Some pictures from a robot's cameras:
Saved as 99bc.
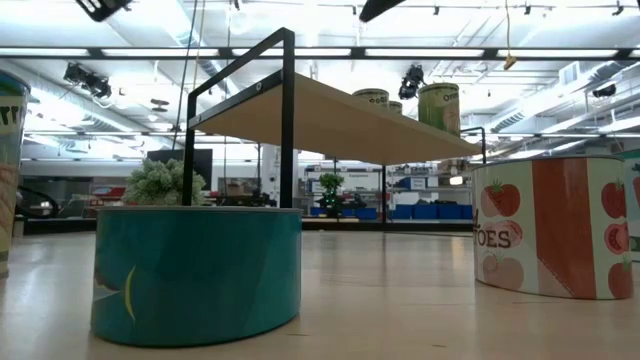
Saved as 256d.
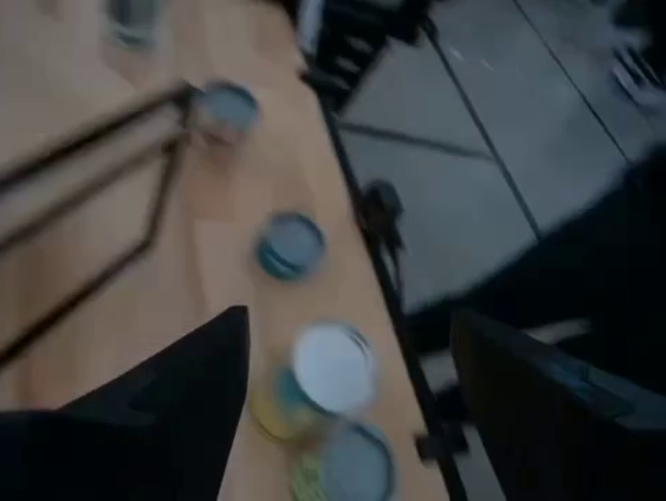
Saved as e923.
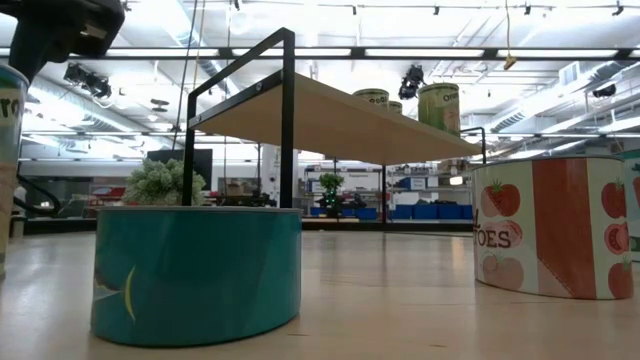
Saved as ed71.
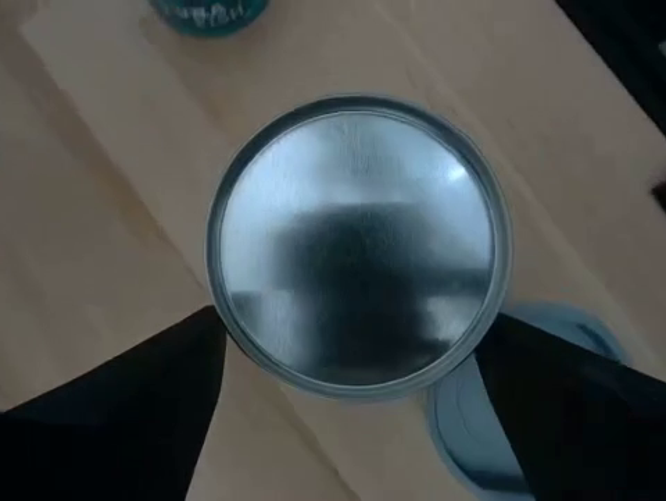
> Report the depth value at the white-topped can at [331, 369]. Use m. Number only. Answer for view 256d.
0.30
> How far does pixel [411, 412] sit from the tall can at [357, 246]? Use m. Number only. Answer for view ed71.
0.12
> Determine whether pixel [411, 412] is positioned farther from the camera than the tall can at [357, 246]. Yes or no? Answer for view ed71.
Yes.
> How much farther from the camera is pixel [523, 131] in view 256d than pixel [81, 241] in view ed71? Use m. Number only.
2.87
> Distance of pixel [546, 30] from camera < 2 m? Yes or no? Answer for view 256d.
No.
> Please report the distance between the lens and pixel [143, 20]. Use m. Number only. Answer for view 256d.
0.49
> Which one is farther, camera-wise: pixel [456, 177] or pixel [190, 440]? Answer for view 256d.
pixel [456, 177]
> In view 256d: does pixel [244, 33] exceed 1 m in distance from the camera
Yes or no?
No.
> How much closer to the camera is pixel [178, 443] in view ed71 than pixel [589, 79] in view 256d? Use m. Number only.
3.71
